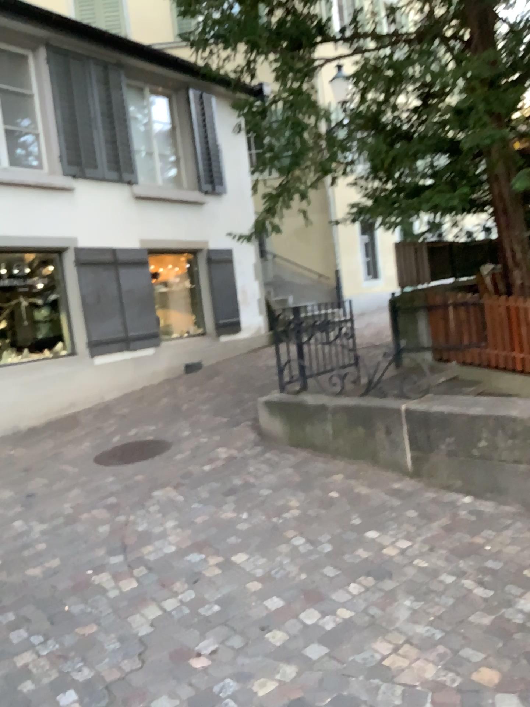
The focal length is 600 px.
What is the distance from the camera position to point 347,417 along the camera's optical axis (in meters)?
4.85

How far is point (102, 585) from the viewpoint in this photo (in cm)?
312

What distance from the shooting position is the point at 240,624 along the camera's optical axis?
2672 mm

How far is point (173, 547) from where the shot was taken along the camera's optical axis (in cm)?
350

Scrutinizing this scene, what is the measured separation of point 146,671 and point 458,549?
1.73m

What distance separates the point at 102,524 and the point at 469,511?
7.72 feet

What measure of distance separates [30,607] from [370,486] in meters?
2.29

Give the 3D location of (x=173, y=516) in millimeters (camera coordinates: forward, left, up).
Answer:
(3941, 595, -1130)

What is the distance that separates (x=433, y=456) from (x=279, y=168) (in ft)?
7.60

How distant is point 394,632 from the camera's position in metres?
2.52

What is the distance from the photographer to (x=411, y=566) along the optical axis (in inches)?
120

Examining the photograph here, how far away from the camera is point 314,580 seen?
3000 millimetres

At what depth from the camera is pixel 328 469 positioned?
4.59 metres

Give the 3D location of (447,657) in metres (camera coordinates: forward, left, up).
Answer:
(2.35, -0.72, -1.23)

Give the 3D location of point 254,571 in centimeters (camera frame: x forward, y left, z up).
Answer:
(314, 5, -119)

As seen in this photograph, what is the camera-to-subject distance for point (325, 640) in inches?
98.8
